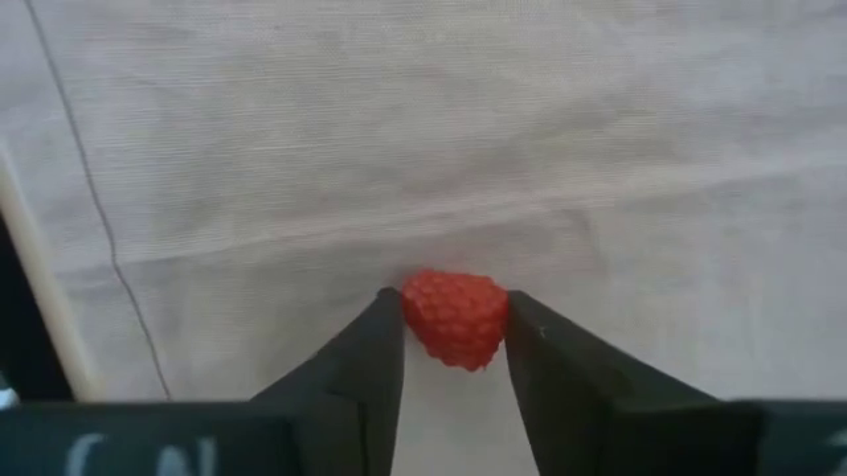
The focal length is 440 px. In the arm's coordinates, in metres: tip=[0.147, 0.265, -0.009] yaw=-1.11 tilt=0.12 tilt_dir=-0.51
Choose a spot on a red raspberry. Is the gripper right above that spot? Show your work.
Red raspberry: at (457, 315)
Where the gripper would land: (464, 311)
Offset right in the picture ≈ -0.004 m
Offset up in the picture ≈ 0.005 m
Picture right, in the arm's axes = (cos(yaw), sin(yaw)) = (cos(-1.11), sin(-1.11)) = (0.445, -0.896)
Picture up, in the arm's axes = (-sin(yaw), cos(yaw)) = (0.896, 0.445)
Move = offset right · picture right + offset up · picture up = -0.004 · (0.445, -0.896) + 0.005 · (0.896, 0.445) = (0.003, 0.006) m
Goal = tip + move = (0.147, 0.265) + (0.003, 0.006) = (0.150, 0.271) m
Distance to move = √(0.003² + 0.006²) = 0.007 m
Lined up (within 0.02 m)? 0.007 < 0.02, so yes
